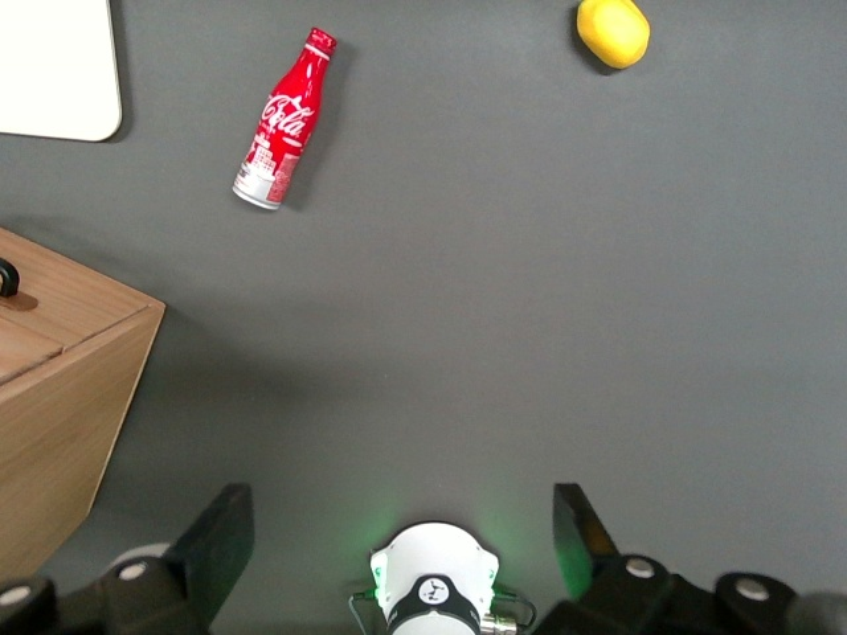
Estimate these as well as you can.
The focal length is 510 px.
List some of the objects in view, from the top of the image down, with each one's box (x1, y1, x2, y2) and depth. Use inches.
1. yellow lemon: [577, 0, 650, 69]; 19.3 in
2. red coca-cola bottle: [233, 28, 336, 209]; 20.1 in
3. wooden box: [0, 229, 164, 579]; 19.4 in

